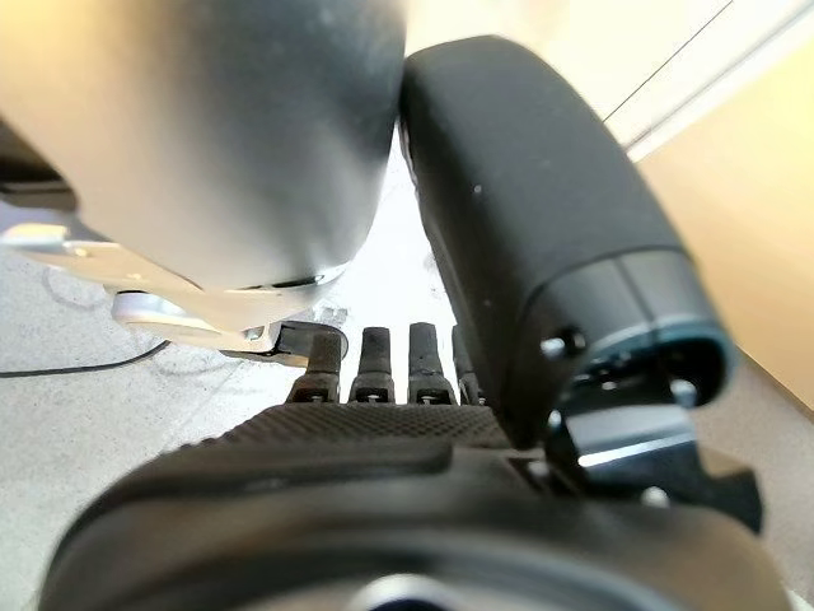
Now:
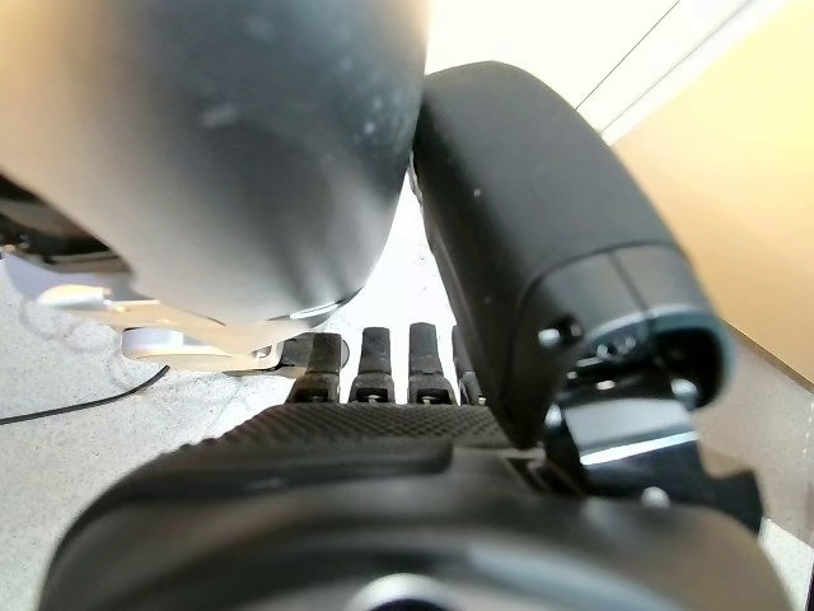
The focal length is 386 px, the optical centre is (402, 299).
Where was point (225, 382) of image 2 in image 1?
[222, 362]
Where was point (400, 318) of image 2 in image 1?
[401, 317]
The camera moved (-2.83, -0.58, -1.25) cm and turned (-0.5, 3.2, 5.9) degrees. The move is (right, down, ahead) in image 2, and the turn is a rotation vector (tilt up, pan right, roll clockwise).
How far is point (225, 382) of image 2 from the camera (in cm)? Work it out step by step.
Match in image 1: (222, 362)
Lens distortion: small
Without the rotation = (222, 362) rotated by (0.5, -3.2, -5.9) degrees = (203, 380)
Shift in x = 203 - 225 = -22 px
Pixels from centre = 203 - 402 = -199 px
Depth = (focal length * move right - pixels from centre * move ahead) / shift = (386 * (-2.83) - (-199) * (-1.25)) / (-22) = (-1092.38 - 248.75) / (-22) = -1341.13 / (-22) = 61.0 cm
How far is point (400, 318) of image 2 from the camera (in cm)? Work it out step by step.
Match in image 1: (401, 317)
Lens distortion: small
Without the rotation = (401, 317) rotated by (0.5, -3.2, -5.9) degrees = (381, 315)
Shift in x = 381 - 400 = -19 px
Pixels from centre = 381 - 402 = -21 px
Depth = (focal length * move right - pixels from centre * move ahead) / shift = (386 * (-2.83) - (-21) * (-1.25)) / (-19) = (-1092.38 - 26.25) / (-19) = -1118.63 / (-19) = 58.9 cm
